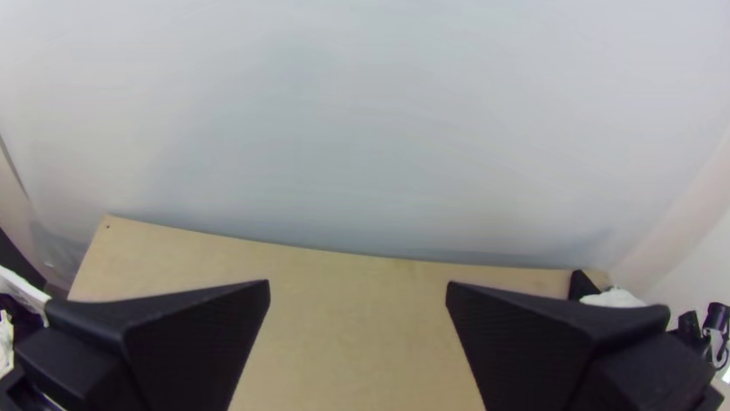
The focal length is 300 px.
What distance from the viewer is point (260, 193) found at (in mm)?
458

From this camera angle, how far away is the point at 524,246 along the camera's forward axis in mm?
603

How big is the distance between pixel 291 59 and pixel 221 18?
3.92 inches

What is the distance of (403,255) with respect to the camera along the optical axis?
58.8cm

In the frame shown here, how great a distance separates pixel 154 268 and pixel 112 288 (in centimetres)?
9.0

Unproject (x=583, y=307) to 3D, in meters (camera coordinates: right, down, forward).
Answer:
(0.053, 0.024, 0.055)

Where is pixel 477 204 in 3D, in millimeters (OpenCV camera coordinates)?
(197, -2, 502)

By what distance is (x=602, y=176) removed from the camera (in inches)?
18.21

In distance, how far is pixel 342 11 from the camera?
0.905ft

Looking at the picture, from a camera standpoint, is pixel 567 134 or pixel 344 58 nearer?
pixel 344 58

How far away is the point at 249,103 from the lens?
34.9 cm

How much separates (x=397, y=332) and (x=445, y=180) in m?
0.25

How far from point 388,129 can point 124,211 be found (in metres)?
0.52

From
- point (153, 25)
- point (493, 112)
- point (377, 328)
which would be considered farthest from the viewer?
point (377, 328)

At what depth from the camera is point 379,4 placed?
27.1 centimetres

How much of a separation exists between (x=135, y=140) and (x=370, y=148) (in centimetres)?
36.6

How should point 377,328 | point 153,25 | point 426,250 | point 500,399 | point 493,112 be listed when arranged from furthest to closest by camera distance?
point 426,250 > point 377,328 > point 493,112 > point 153,25 > point 500,399

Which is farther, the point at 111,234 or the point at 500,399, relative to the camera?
the point at 111,234

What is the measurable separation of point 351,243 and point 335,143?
0.22m

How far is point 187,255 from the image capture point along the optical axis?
1.430 feet

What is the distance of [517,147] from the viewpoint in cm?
41.4

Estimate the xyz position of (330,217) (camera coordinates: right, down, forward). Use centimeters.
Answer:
(-5.9, 2.1, 50.6)

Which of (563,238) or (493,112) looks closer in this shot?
(493,112)
